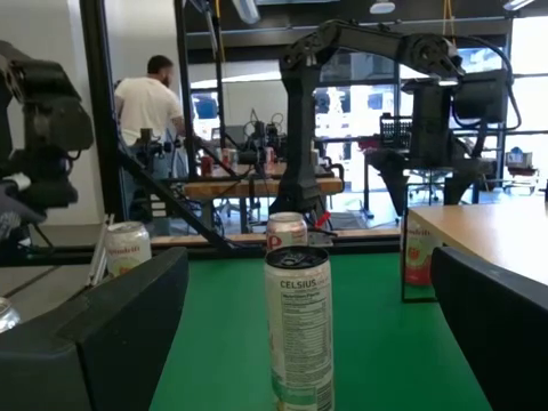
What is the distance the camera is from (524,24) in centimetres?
400.5

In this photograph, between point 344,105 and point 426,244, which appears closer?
point 426,244

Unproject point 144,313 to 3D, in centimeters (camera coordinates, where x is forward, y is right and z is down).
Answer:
(8.0, -2.8, 2.3)

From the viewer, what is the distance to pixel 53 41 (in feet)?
11.591

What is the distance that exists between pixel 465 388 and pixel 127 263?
440mm

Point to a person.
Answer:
(147, 109)

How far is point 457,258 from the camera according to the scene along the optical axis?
0.312ft

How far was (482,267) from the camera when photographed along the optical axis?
0.088m

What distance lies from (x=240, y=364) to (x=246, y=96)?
370.7 centimetres

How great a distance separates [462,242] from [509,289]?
32.0cm

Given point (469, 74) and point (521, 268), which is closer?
point (521, 268)

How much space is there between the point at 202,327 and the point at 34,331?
524mm

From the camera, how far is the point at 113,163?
0.867 m

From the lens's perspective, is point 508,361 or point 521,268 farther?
point 521,268

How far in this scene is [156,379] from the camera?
8.8 cm

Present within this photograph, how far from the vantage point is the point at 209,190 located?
205.0 cm

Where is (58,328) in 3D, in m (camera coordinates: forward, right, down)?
(0.062, -0.036, 0.020)

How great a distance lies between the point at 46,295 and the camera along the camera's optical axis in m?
0.711
